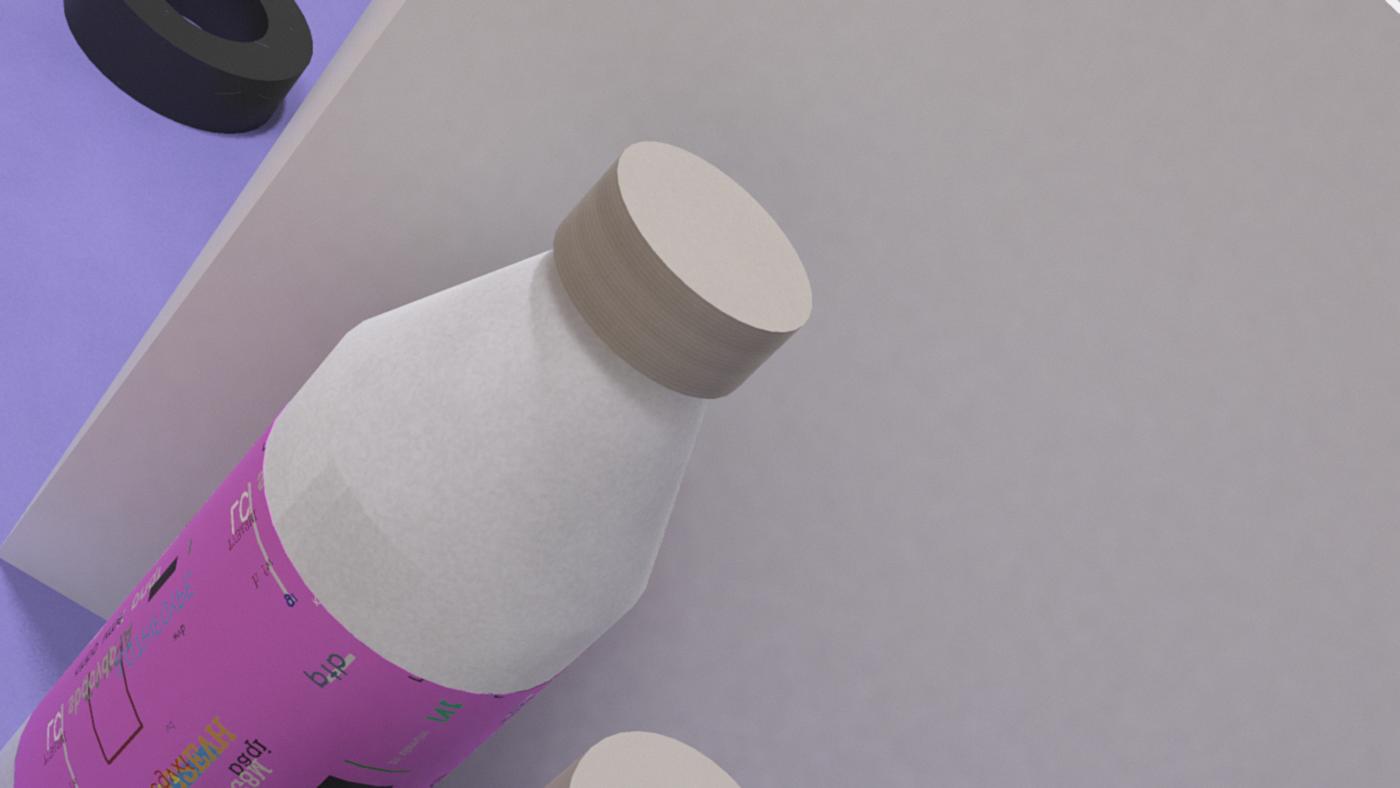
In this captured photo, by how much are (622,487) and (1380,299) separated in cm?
11.5

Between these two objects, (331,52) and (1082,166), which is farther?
(331,52)

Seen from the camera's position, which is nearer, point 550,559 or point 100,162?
point 550,559

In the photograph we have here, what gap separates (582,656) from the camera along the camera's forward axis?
0.300 m

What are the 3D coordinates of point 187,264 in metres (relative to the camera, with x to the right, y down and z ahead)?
(-0.115, -0.029, 0.381)

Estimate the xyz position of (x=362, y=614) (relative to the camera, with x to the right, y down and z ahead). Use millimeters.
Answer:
(-42, 27, 212)

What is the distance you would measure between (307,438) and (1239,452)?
0.140 m

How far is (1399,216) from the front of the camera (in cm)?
23.6

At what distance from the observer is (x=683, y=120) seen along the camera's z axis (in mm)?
238

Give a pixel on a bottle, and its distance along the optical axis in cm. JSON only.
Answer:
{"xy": [436, 510], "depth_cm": 20.5}

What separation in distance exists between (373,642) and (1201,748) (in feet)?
0.513

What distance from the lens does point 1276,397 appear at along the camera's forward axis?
25.4 centimetres

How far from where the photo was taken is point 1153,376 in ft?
0.835

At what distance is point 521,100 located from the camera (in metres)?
0.239

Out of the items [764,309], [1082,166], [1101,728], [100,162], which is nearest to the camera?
[764,309]

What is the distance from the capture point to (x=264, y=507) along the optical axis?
0.717 ft

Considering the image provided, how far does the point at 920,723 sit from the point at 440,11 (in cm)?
14.9

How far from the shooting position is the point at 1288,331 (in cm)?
24.8
